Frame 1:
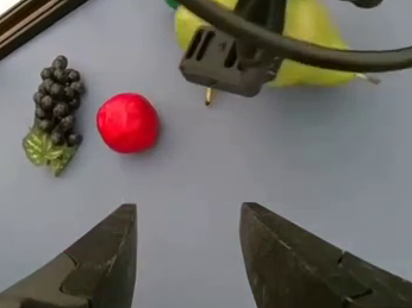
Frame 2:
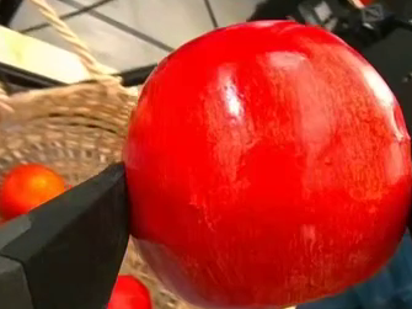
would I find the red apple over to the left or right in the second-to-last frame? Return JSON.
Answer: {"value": "left"}
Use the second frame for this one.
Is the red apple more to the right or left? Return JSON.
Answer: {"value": "right"}
